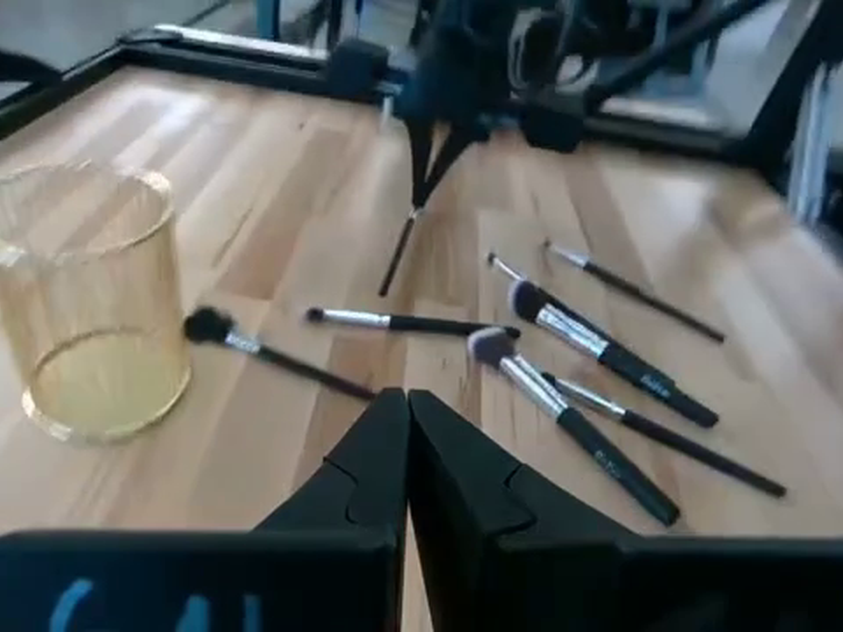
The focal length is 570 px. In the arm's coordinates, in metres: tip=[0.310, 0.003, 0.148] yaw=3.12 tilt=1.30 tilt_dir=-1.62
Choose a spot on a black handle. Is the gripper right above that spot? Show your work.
Black handle: pixel (613, 462)
Where the gripper would land: below the picture
Offset right in the picture ≈ 0.126 m
Offset up in the picture ≈ 0.110 m
Picture right, in the arm's axes = (cos(yaw), sin(yaw)) = (cos(3.12), sin(3.12)) = (-1.000, 0.022)
Picture up, in the arm's axes = (-sin(yaw), cos(yaw)) = (-0.022, -1.000)
Move = offset right * picture right + offset up * picture up = 0.126 * (-1.000, 0.022) + 0.110 * (-0.022, -1.000) = (-0.128, -0.107) m
New position = tip + move = (0.310, 0.003) + (-0.128, -0.107) = (0.182, -0.104) m
Distance to move = sqrt((-0.128)^2 + (-0.107)^2) = 0.167 m
Lined up (within 0.02 m)? 0.167 >= 0.02, so no
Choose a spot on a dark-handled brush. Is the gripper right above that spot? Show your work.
Dark-handled brush: pixel (571, 257)
Where the gripper would land: below the picture
Offset right in the picture ≈ 0.159 m
Offset up in the picture ≈ 0.306 m
Picture right, in the arm's axes = (cos(yaw), sin(yaw)) = (cos(3.12), sin(3.12)) = (-1.000, 0.022)
Picture up, in the arm's axes = (-sin(yaw), cos(yaw)) = (-0.022, -1.000)
Move = offset right * picture right + offset up * picture up = 0.159 * (-1.000, 0.022) + 0.306 * (-0.022, -1.000) = (-0.166, -0.303) m
New position = tip + move = (0.310, 0.003) + (-0.166, -0.303) = (0.144, -0.300) m
Distance to move = sqrt((-0.166)^2 + (-0.303)^2) = 0.345 m
Lined up (within 0.02 m)? 0.345 >= 0.02, so no
